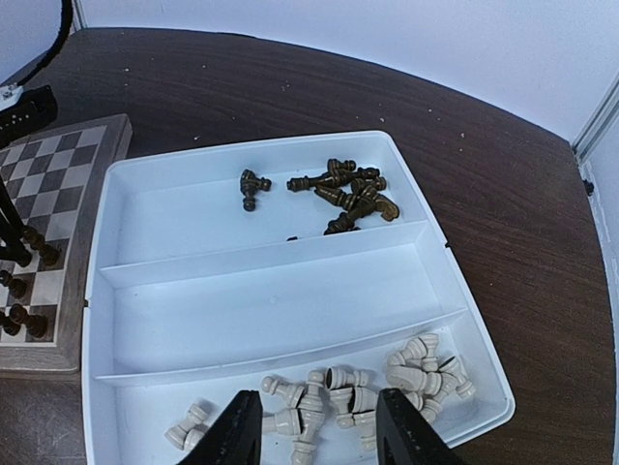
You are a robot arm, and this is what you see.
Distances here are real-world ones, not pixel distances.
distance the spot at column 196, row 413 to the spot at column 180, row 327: 0.06m.
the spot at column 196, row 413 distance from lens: 0.18m.
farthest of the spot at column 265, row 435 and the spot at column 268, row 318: The spot at column 268, row 318.
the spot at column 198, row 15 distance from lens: 0.53m.
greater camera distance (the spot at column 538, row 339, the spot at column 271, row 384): The spot at column 538, row 339.
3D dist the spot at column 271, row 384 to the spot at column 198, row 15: 0.66m.
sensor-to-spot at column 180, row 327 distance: 0.22m.
